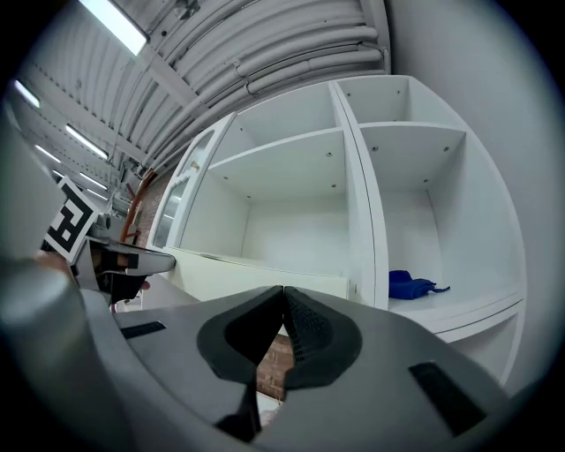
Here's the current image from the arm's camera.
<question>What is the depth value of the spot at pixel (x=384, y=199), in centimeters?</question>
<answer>Around 36.0 centimeters.</answer>
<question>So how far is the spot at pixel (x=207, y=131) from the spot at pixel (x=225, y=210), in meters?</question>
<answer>Around 0.441 meters.</answer>
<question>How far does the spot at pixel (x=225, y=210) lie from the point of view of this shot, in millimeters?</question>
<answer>Around 440 millimeters.</answer>
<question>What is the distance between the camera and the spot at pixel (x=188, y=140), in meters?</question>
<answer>Around 1.266 meters.</answer>
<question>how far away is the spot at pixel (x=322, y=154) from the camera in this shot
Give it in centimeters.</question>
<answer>Around 28.0 centimeters.</answer>
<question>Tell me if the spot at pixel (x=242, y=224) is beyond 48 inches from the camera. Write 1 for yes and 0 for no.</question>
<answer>0</answer>
